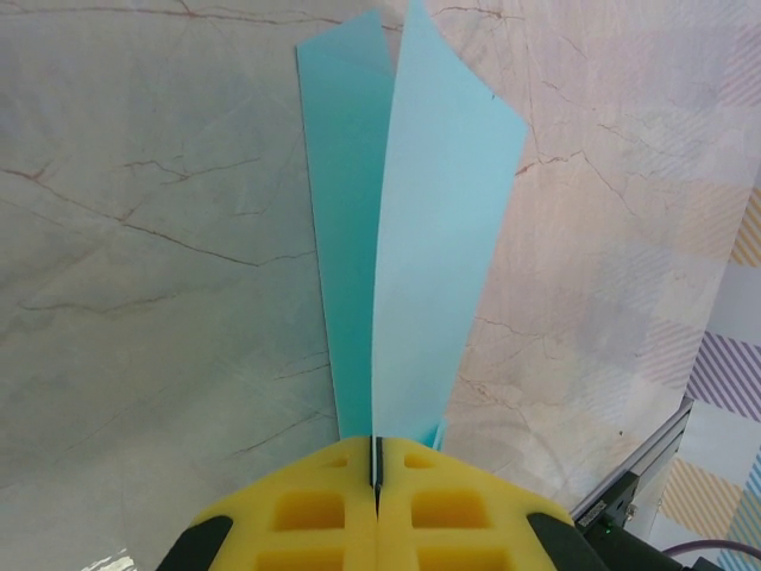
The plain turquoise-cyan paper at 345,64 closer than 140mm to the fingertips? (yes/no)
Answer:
yes
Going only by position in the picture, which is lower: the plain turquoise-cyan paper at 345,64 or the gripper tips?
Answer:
the gripper tips
